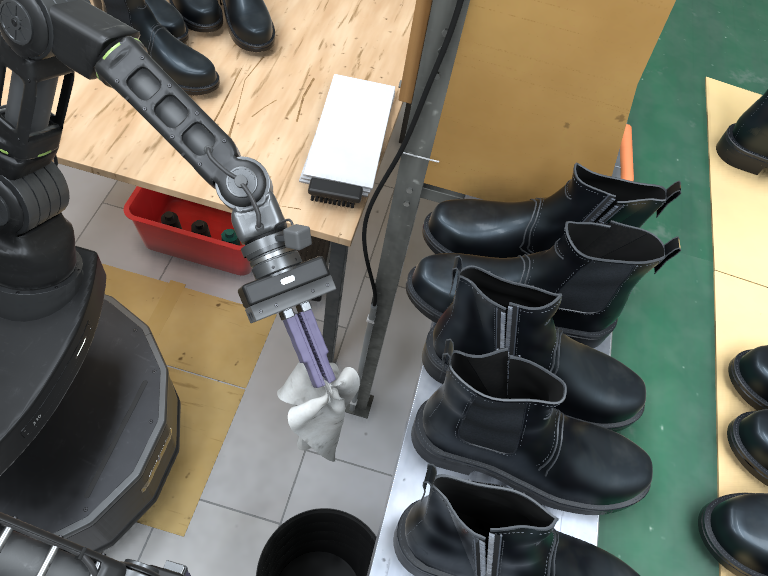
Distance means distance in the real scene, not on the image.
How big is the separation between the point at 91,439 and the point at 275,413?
17.96 inches

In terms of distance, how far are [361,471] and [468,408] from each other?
3.352ft

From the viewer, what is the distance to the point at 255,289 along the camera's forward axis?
81.2 cm

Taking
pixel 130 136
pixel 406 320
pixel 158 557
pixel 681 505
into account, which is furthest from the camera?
pixel 406 320

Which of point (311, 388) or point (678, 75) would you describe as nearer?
point (311, 388)

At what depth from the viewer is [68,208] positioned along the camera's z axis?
1.895m

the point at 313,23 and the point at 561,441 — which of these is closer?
the point at 561,441

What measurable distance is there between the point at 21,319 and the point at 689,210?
3.568 ft

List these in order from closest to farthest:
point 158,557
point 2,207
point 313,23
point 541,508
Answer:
point 541,508
point 2,207
point 158,557
point 313,23

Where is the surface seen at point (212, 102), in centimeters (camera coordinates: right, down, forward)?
(-35.1, -38.0, 135.4)

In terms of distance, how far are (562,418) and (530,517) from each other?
125mm

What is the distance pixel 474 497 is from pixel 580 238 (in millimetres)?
317

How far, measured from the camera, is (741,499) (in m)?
0.701

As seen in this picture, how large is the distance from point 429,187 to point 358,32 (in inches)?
28.43

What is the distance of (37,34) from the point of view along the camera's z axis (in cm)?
81.2

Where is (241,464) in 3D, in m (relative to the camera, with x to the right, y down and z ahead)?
(-0.335, 0.415, 1.557)

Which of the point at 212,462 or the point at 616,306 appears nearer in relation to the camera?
the point at 616,306

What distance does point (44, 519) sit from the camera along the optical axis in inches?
47.62

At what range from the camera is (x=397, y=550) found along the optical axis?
662 mm

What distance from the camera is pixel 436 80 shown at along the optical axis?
81.5 centimetres

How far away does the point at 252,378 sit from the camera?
1.680 m

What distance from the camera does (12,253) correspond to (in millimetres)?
1036

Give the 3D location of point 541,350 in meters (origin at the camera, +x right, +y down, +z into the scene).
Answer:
(0.168, 0.067, 0.705)
